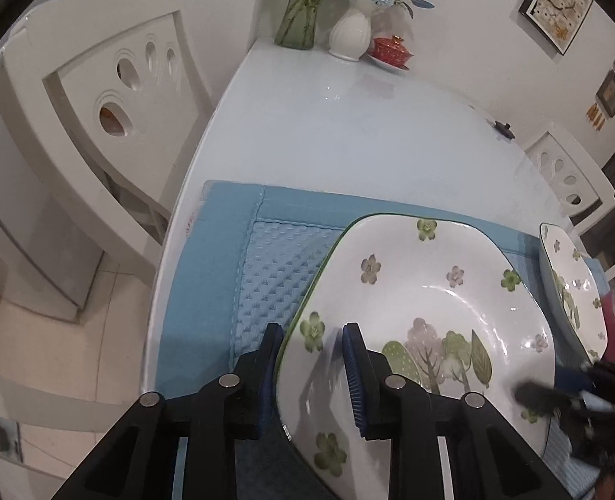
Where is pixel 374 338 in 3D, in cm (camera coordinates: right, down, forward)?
(3.6, 4.7, 13.2)

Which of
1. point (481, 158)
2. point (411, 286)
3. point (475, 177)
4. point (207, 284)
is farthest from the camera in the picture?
point (481, 158)

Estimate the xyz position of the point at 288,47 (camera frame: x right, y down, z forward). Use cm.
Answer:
(-4.4, -45.8, 46.9)

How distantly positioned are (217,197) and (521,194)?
460 millimetres

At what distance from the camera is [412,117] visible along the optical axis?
0.36 meters

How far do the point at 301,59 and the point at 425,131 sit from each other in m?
0.28

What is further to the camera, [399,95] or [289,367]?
[399,95]

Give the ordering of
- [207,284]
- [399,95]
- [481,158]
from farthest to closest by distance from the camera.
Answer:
1. [399,95]
2. [481,158]
3. [207,284]

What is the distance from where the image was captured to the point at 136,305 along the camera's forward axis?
0.79 m

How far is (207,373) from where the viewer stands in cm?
10.6

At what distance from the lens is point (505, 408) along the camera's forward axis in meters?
0.12

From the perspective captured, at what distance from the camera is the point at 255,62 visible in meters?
0.37

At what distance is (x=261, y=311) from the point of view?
0.13 metres

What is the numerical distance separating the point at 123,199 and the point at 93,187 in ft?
0.17

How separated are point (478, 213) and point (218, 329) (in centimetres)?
27.4

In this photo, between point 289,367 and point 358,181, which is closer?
point 289,367

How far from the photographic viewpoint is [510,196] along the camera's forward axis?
31.0cm

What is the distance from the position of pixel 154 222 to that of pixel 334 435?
25.1 cm

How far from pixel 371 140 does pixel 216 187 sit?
0.609ft

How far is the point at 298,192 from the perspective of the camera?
18.1 cm

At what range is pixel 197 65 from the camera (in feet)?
1.11

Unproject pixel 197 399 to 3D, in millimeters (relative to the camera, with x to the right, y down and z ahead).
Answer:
(-33, 44, 64)

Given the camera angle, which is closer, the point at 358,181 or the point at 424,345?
the point at 424,345
